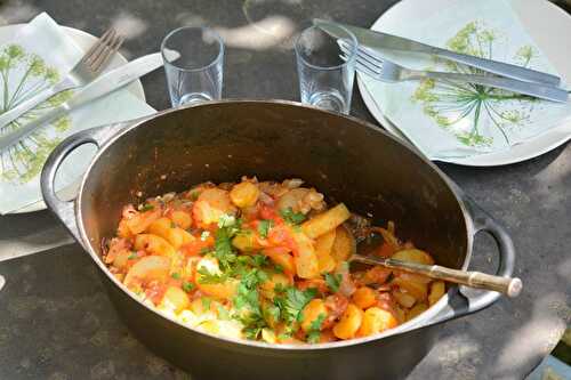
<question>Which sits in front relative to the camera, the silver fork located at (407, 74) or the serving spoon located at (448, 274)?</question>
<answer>The serving spoon</answer>
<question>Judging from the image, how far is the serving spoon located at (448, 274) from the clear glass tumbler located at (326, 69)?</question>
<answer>27.8cm</answer>
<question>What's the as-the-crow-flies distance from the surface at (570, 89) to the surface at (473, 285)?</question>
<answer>35.1cm</answer>
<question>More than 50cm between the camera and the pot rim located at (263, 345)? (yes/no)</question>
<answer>Yes</answer>
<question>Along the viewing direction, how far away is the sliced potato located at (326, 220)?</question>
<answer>101.9cm</answer>
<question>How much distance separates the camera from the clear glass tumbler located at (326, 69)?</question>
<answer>110.8cm</answer>
